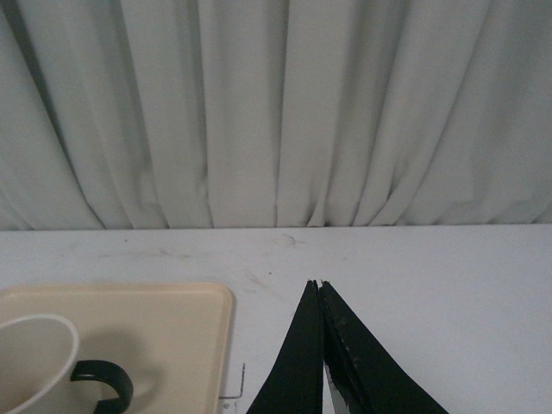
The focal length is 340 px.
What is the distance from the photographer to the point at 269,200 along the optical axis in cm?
52.6

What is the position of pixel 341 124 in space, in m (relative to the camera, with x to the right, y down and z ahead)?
(0.085, -0.114, 0.452)

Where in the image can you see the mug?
(30, 366)

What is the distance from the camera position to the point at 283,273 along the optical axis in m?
0.479

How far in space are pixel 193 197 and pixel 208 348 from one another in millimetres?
224

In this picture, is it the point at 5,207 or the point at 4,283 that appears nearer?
the point at 4,283

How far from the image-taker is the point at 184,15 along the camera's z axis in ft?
1.185

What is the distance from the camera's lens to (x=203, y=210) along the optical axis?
21.00 inches

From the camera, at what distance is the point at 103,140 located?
0.437m

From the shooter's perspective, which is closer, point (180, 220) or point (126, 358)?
point (126, 358)

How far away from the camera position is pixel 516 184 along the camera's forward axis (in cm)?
51.2

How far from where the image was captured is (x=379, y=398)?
59 millimetres

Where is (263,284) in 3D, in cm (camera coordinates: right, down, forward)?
(-1.7, 9.8, 46.1)

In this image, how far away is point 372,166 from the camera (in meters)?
0.487

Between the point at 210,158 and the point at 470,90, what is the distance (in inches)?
13.45

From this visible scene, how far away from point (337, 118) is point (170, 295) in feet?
1.028

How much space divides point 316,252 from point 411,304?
0.150 m

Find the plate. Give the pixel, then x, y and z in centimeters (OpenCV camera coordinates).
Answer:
(165,328), at (-12.9, 13.6, 39.7)

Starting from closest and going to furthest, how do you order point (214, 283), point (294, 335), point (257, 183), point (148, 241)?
point (294, 335) < point (214, 283) < point (257, 183) < point (148, 241)
